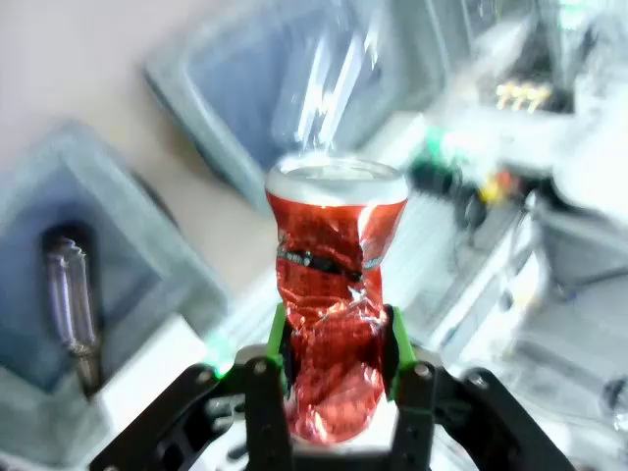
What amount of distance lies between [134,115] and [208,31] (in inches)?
3.95

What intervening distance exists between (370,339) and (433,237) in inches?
31.90

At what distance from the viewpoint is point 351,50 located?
38.8 centimetres

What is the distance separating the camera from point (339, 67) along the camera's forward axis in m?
0.387

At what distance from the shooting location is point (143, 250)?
1.042 ft

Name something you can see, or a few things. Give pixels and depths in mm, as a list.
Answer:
- red can [334, 285]: 123 mm

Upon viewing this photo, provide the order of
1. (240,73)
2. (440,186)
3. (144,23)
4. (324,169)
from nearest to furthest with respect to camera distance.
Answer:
(324,169), (144,23), (240,73), (440,186)

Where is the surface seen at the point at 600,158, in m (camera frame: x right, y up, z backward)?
(0.500, 0.144, -0.468)

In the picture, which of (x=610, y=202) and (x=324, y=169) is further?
(x=610, y=202)

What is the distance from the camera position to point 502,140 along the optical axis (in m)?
0.647

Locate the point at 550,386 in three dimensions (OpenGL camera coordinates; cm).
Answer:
(85.4, -52.3, -101.0)

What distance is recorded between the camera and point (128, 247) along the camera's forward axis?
31.5cm

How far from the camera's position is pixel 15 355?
26.5 cm

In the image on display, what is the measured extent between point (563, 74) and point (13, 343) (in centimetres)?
200.4

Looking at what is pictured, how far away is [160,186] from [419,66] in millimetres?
335

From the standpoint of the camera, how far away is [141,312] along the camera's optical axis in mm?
339

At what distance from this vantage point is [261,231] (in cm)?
41.4

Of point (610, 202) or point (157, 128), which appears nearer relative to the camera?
point (157, 128)
